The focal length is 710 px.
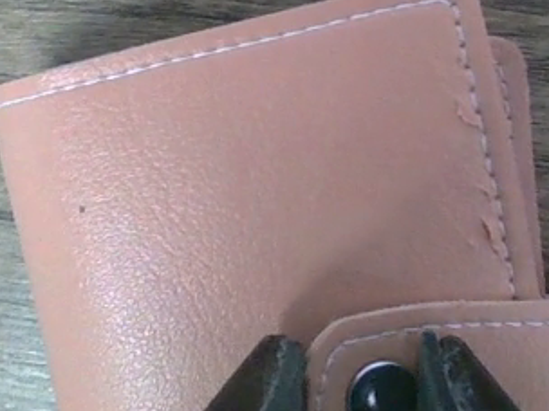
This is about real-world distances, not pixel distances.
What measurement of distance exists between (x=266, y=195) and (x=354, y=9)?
0.03 meters

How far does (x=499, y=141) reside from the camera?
0.09m

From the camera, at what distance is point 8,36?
0.384 ft

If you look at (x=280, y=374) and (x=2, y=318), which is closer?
(x=280, y=374)

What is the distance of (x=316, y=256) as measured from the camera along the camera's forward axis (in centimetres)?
9.5

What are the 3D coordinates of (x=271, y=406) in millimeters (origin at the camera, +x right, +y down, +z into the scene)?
(0, 21, 78)

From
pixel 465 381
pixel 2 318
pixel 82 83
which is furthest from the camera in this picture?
pixel 2 318

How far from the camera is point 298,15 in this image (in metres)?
0.09

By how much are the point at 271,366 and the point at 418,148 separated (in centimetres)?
3.2

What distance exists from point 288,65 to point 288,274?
2.8 centimetres

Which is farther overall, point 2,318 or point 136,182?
point 2,318

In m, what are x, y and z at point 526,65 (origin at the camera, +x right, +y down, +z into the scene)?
(0.037, -0.020, 0.098)

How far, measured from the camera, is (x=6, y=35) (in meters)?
0.12

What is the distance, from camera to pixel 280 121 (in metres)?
0.09

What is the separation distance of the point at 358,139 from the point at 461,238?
0.02 metres

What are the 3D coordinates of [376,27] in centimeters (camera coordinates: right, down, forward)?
(1.3, -2.3, 8.9)

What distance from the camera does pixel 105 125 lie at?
9.9 centimetres

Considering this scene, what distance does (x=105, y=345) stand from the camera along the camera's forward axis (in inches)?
4.12

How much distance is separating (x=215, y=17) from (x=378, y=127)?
3.5 cm

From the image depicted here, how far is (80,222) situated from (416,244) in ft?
0.15

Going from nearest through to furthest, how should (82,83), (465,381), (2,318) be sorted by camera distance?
(465,381) → (82,83) → (2,318)

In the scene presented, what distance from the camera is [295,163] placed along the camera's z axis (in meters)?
0.09

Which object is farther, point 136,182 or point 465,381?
point 136,182
